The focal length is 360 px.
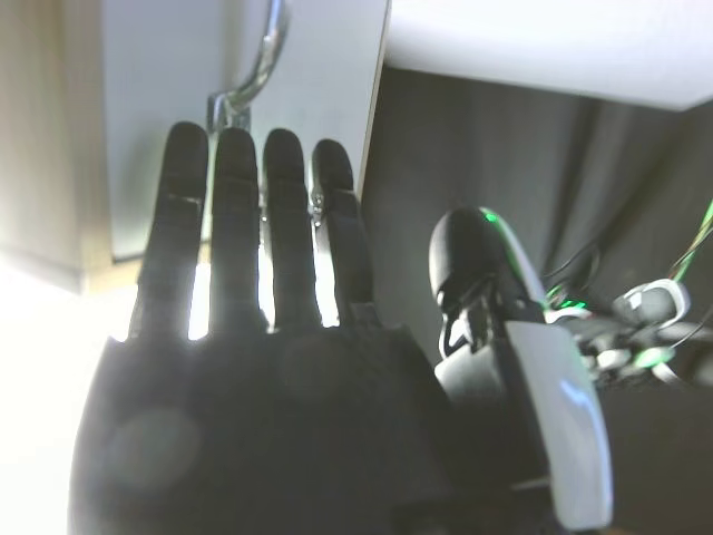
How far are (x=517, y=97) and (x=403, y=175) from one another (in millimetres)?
280

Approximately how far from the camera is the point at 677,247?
0.70 m

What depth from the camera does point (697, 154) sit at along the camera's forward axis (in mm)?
658

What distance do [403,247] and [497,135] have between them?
12.11 inches

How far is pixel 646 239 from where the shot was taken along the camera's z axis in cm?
71.3

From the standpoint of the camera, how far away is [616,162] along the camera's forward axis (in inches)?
27.50

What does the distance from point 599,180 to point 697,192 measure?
19.0 centimetres

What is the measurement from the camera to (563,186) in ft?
2.39

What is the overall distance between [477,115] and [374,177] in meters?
0.25

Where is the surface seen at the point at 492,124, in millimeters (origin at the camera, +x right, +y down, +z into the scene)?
(283, -343, 736)

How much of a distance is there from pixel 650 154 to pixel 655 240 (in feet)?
0.57

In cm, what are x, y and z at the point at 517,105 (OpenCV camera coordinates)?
(33.0, -37.8, 72.0)

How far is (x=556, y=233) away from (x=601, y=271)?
0.13 m

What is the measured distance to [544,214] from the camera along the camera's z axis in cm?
74.6

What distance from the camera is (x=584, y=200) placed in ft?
2.38

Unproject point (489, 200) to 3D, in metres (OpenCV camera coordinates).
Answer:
(0.283, -0.188, 0.761)

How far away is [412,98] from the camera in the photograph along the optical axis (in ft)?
2.50

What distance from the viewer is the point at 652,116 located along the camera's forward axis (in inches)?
26.27
